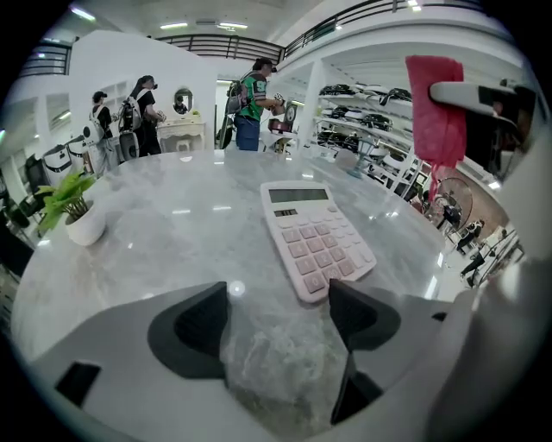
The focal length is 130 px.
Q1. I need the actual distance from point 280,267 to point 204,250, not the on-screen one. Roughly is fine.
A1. My estimate is 8cm.

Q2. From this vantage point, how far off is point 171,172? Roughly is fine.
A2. It's about 25cm away.

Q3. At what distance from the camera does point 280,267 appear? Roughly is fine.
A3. 13cm, roughly.

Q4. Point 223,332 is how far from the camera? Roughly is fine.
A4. Around 7cm.

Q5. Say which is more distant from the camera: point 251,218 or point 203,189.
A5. That would be point 203,189.

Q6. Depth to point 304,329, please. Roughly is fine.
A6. 8cm from the camera.

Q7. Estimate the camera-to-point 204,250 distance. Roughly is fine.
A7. Maybe 12cm.

